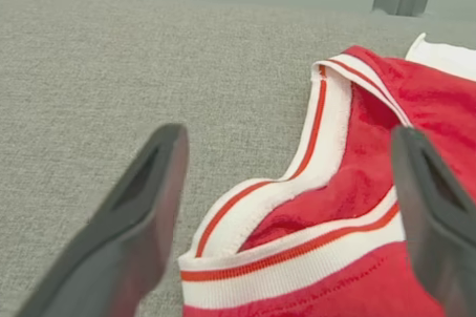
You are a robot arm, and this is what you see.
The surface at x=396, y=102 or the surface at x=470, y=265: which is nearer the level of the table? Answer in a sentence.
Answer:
The surface at x=396, y=102 is lower.
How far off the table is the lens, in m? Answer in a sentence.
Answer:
It's 0.164 metres up.
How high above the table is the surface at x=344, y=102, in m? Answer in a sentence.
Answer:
Its height is 0.016 metres.
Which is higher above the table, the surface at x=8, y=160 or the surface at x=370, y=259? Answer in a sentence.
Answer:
It's the surface at x=370, y=259.
